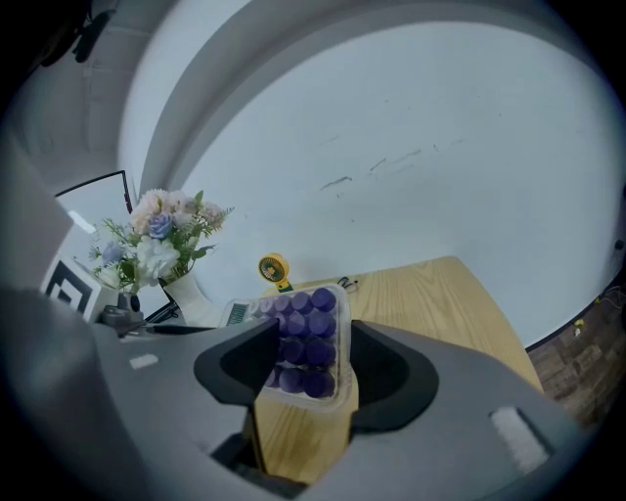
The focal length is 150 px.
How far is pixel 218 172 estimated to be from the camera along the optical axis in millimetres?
423

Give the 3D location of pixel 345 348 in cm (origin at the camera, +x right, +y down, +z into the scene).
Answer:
(2.1, 6.8, 8.7)

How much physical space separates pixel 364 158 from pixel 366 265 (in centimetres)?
25.4

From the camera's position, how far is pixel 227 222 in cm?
48.9

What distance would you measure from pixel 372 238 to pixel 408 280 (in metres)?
0.124

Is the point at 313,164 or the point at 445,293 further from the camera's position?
the point at 313,164

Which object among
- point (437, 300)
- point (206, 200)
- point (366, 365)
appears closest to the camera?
point (366, 365)

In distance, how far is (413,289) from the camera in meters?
0.247

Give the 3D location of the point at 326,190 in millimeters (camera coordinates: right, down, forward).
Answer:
(27, -135, 333)

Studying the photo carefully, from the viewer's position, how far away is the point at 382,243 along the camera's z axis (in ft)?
1.083

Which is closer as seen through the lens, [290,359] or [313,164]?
[290,359]

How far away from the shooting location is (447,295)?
0.193 m

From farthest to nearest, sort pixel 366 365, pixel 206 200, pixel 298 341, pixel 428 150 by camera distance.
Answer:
pixel 206 200
pixel 428 150
pixel 298 341
pixel 366 365

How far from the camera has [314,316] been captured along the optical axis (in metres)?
0.098

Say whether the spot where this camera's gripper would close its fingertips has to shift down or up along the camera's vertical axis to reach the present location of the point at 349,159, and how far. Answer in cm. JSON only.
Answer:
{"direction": "up", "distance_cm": 24.4}

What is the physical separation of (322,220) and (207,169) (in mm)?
470

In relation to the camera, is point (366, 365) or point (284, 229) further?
point (284, 229)

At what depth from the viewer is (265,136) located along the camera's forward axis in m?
0.327

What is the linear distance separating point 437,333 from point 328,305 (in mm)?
182

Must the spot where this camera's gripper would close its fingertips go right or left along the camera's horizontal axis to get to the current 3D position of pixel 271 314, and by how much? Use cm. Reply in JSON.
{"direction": "left", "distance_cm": 2.8}

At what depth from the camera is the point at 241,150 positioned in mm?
364

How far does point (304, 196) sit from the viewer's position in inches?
14.08

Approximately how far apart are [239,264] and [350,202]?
47.2 cm

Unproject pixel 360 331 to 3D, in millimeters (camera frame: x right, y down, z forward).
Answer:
(27, 49, 78)

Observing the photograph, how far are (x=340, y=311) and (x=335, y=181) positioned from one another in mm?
296

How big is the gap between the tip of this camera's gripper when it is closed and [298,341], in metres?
0.018

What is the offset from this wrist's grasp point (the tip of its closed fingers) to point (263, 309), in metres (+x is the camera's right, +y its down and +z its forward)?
(-0.036, 0.000, 0.010)
